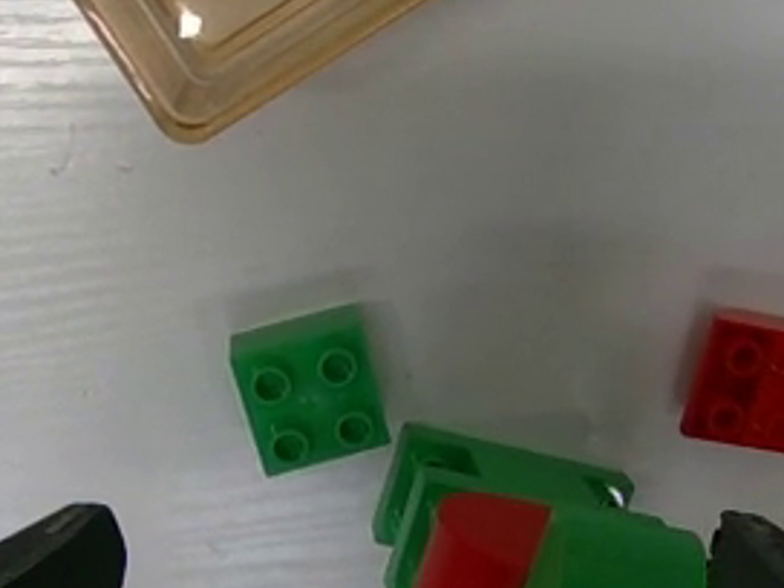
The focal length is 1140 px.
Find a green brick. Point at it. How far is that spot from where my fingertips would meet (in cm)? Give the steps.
Where the fingertips would meet: at (394, 537), depth ≈ 14.9 cm
Green brick: at (304, 370), depth ≈ 26.5 cm
Forward = object depth − fingertip depth = 26.5 − 14.9 = 11.6 cm
Right of the fingertips ≈ -2.6 cm
Down from the fingertips ≈ -2.6 cm
Total distance = √(forward² + right² + down²) = √(11.6² + (-2.6)² + (-2.6)²) = 12.2 cm
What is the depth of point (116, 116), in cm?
25.8
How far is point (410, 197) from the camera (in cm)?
27.4
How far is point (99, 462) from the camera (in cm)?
28.4
